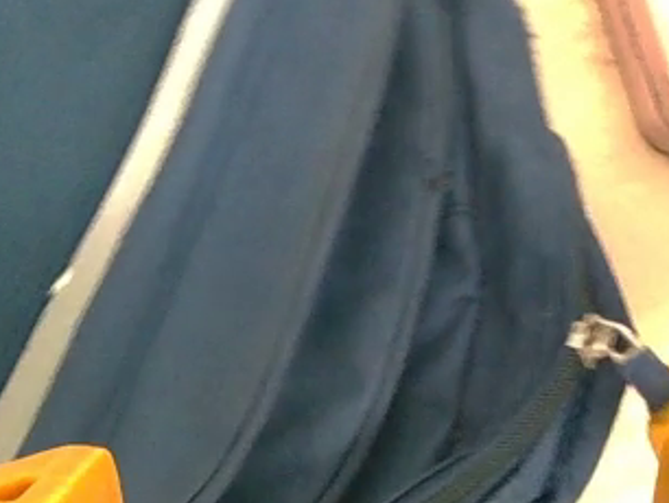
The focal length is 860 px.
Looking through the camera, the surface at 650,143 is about 381 mm away.
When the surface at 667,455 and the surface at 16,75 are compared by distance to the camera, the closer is the surface at 667,455.
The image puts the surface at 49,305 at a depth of 209 mm.
